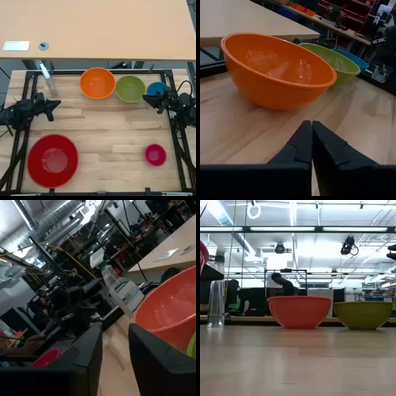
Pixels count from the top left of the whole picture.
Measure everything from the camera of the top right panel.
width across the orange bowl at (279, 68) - 16.5cm
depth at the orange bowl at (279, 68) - 40.8cm
